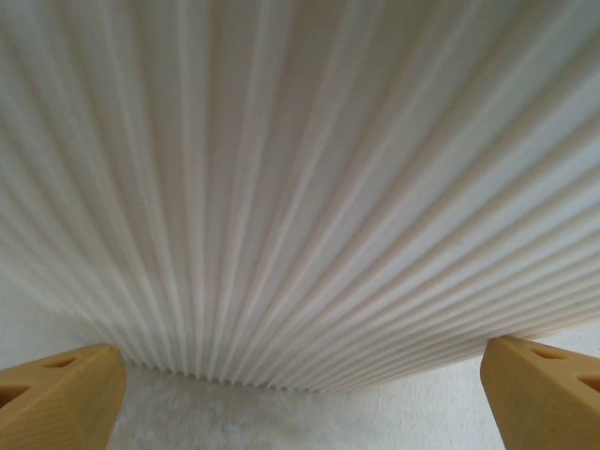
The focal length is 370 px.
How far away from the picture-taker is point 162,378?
162mm

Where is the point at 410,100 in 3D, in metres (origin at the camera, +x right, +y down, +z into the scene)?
(0.013, -0.014, 0.043)

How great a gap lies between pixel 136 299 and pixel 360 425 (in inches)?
5.06

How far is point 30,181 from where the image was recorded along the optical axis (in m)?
0.060

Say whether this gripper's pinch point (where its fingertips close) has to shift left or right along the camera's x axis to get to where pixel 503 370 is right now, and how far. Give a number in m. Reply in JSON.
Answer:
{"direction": "right", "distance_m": 0.048}

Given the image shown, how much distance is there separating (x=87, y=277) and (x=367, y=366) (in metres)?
0.091

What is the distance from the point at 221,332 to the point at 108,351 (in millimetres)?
31

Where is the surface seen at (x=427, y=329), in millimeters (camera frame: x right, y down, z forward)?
(33, 27, 92)

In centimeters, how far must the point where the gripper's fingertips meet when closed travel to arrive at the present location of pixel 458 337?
4.2

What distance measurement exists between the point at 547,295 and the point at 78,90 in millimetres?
89

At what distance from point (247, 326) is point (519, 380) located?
2.61 inches

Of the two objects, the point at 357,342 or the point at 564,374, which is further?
the point at 357,342

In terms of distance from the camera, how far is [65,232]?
7.1 centimetres

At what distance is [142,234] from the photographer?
0.069 meters

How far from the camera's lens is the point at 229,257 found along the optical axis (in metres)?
0.071

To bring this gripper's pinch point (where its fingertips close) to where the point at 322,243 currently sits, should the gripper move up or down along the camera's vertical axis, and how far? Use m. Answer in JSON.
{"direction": "up", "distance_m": 0.031}

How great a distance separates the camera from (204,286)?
0.083m

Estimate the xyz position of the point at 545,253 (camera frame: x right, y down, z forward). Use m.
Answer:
(0.043, 0.005, 0.062)

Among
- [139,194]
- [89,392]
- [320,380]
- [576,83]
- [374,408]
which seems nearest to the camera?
[576,83]

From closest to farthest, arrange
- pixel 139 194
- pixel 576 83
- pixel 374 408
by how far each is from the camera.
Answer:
pixel 576 83 < pixel 139 194 < pixel 374 408

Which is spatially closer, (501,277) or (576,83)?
(576,83)

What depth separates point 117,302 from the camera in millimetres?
97

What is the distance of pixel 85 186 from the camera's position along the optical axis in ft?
0.196

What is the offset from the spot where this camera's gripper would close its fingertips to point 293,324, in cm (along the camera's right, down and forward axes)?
(-0.1, -0.7, 0.3)

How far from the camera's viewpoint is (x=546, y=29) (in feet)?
0.119

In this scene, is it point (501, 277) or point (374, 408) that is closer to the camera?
point (501, 277)

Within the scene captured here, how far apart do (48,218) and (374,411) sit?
16.4 centimetres
